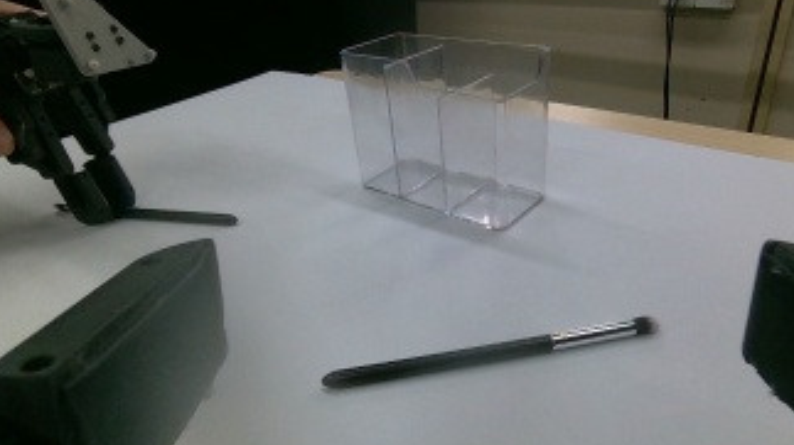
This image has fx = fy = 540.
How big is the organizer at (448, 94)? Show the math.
True size ≈ 13.4 cm
Edges: (352, 123), (546, 137)
Apparent size = √((546 − 352)² + (137 − 123)²) = 195 px
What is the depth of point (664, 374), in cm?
22.4
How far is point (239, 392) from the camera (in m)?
0.235
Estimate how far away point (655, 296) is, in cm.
26.8
